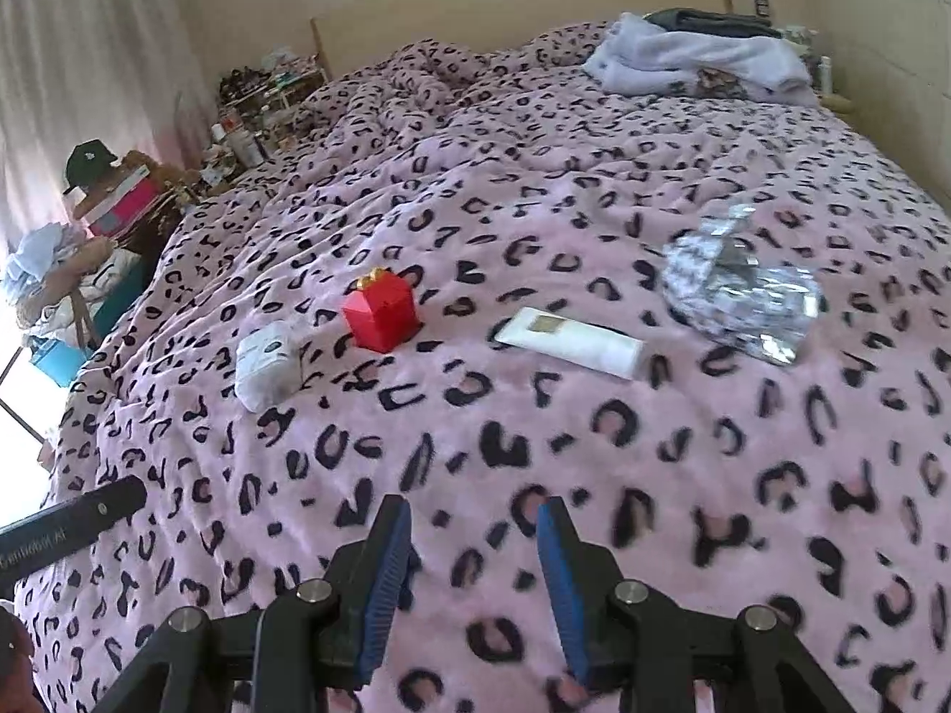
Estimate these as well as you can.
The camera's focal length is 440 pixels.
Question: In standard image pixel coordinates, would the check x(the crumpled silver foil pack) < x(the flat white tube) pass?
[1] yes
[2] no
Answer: 2

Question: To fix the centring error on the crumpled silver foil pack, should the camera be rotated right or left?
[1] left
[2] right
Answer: 2

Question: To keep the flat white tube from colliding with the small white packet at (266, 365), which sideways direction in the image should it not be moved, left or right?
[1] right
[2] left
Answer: 2

